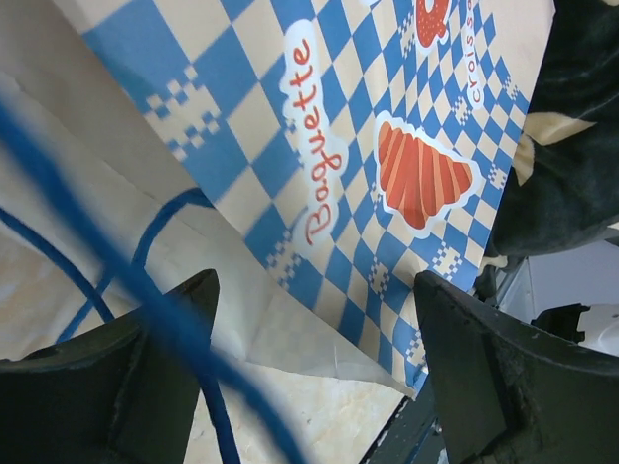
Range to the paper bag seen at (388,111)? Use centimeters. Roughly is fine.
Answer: roughly 13 cm
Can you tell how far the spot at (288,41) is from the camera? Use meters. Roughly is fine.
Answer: roughly 0.09 m
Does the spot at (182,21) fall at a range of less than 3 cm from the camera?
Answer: no
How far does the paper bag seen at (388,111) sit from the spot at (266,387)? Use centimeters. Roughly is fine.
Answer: roughly 21 cm
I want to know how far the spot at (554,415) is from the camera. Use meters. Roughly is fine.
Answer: roughly 0.06 m
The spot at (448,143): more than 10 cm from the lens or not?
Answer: yes
